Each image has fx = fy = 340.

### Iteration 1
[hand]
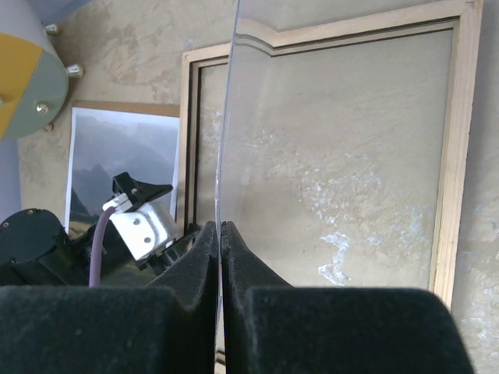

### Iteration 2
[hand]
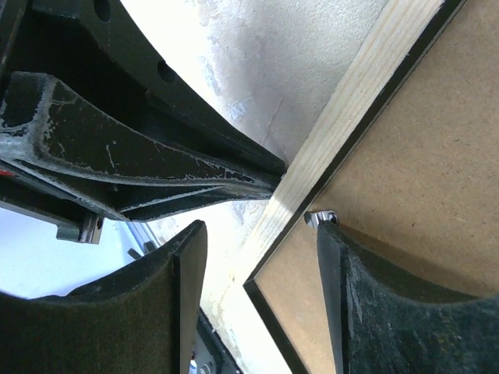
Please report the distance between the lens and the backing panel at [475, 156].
93 mm
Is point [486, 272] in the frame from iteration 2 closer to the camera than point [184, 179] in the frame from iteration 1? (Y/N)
Y
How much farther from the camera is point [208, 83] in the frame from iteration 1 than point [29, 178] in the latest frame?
364 mm
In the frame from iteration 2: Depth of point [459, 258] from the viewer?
104 mm
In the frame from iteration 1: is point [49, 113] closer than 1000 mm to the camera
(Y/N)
Y
